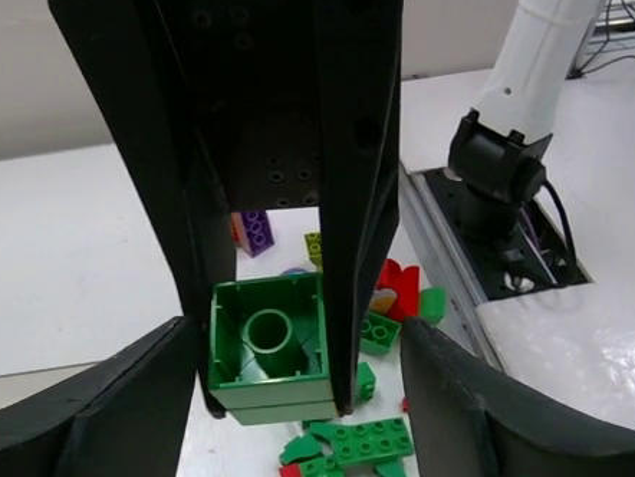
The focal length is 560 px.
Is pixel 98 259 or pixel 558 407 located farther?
pixel 98 259

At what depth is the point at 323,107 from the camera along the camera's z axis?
0.139 m

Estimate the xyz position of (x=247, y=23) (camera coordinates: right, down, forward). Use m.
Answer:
(-0.018, -0.055, 0.146)

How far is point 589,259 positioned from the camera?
0.605m

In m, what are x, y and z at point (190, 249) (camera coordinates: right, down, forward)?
(-0.035, 0.003, 0.155)

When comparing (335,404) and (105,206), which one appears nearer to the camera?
(335,404)

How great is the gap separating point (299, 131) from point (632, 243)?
56.9cm

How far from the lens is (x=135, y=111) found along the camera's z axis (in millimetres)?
144

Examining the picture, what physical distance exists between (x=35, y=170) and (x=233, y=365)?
0.652 meters

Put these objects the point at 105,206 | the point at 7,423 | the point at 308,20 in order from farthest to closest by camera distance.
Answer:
the point at 105,206 > the point at 308,20 > the point at 7,423

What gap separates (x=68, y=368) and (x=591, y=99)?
75.6 centimetres

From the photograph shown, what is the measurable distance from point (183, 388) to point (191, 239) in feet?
0.137

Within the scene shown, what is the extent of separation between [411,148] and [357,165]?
0.596 m

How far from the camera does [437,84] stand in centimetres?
82.5

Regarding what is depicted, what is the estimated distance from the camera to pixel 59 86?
72.3cm

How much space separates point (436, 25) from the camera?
30.74 inches

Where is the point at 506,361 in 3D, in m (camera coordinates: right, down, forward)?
(0.176, 0.115, 0.520)

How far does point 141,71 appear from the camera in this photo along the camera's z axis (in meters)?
0.138

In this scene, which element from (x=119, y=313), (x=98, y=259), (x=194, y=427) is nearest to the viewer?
(x=194, y=427)

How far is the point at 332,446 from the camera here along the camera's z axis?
0.452 meters

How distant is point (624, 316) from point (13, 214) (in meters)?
0.676

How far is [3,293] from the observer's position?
573 mm

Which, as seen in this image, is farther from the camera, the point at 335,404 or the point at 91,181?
the point at 91,181
